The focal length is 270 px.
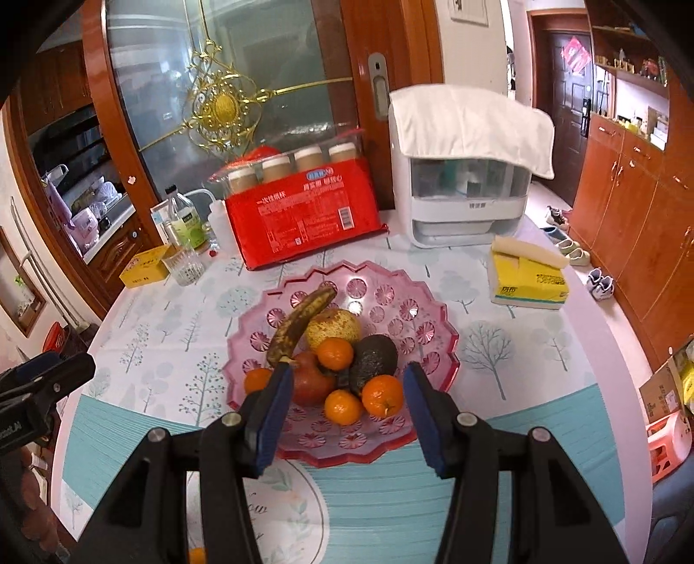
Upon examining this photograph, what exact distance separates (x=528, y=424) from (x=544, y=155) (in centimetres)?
42.0

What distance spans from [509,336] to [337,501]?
1.044 feet

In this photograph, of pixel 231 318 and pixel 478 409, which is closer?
pixel 478 409

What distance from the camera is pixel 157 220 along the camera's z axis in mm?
597

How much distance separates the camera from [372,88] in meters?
0.43

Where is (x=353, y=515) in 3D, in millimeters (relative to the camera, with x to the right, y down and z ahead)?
(6, 233, 214)

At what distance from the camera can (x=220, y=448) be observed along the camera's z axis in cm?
6.2

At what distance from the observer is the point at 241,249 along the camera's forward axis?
0.49 m

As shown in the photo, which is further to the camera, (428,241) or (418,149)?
(428,241)

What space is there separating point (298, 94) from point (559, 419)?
754 millimetres

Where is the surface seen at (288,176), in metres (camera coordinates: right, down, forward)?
(-0.108, -0.222, 0.438)

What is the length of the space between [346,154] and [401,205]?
0.14 metres

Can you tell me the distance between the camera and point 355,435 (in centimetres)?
24.6

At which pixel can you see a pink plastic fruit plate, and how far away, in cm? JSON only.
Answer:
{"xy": [417, 304], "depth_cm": 33.8}

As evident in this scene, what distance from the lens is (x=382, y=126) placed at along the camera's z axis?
0.49 m

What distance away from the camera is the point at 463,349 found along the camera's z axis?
0.34 metres

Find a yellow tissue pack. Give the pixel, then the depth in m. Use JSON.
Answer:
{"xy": [527, 278], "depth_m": 0.336}

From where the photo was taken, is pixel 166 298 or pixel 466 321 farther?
pixel 166 298

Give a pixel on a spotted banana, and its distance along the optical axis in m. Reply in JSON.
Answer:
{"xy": [302, 323], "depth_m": 0.345}

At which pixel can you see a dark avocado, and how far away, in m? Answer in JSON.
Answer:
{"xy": [373, 360], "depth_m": 0.288}

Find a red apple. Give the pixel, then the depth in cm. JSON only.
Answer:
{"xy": [312, 384], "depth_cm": 27.6}

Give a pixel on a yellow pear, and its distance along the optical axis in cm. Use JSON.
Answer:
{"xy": [334, 328], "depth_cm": 31.9}

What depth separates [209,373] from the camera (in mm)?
365
